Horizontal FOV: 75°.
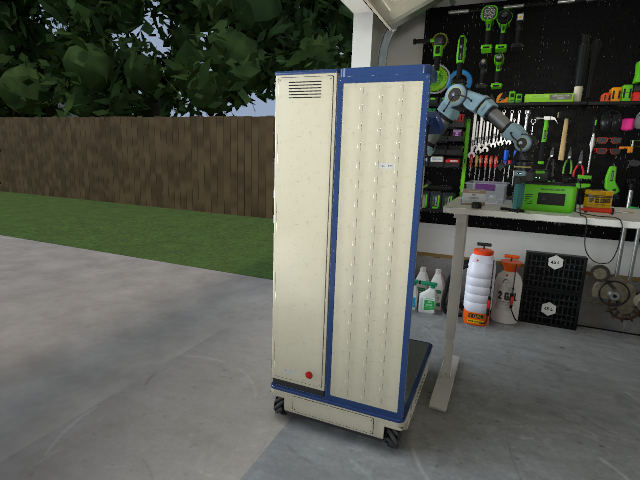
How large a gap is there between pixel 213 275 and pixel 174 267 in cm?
50.9

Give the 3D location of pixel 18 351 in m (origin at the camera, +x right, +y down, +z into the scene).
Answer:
(-1.720, 0.636, 2.388)

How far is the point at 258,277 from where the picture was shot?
13.045ft

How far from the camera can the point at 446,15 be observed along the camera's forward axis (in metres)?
3.043

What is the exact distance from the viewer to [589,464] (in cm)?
164.5

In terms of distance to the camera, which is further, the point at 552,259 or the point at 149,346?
the point at 552,259

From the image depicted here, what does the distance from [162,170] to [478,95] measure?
25.378 feet

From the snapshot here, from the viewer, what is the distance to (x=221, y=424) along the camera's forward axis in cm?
180.9

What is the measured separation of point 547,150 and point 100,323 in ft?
10.799

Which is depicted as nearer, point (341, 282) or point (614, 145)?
point (341, 282)

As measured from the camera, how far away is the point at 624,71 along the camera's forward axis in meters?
2.693

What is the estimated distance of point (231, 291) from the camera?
3.551m

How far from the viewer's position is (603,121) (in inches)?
107.24

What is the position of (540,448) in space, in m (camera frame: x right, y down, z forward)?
(0.910, 0.860, 1.728)

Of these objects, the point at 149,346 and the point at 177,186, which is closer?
the point at 149,346

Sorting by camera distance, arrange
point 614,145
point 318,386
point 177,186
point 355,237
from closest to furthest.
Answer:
point 355,237 → point 318,386 → point 614,145 → point 177,186

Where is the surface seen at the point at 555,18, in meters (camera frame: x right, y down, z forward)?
(1.569, -1.475, 2.789)

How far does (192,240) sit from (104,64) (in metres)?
6.437

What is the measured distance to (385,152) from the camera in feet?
4.851

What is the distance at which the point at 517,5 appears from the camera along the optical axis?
282.9 centimetres

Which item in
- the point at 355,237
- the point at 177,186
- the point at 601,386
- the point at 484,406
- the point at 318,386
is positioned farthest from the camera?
the point at 177,186

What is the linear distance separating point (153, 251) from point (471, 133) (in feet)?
11.895

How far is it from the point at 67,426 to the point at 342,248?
1.382 meters
